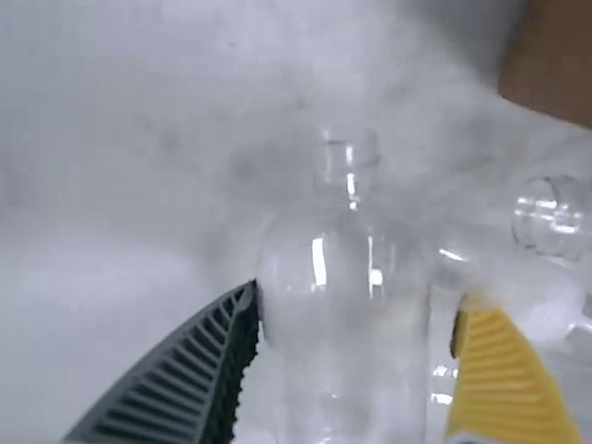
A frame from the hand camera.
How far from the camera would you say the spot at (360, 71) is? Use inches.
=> Approximately 4.6 inches.
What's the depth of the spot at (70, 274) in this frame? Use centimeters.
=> The camera is 13.6 centimeters from the spot at (70, 274).
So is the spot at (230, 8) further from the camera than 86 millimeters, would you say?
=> Yep.
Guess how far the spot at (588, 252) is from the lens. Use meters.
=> 0.136 meters or so.
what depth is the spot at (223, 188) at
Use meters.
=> 0.127 meters, roughly.
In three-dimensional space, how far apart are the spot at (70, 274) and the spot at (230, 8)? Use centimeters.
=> Estimated: 8.6 centimeters.
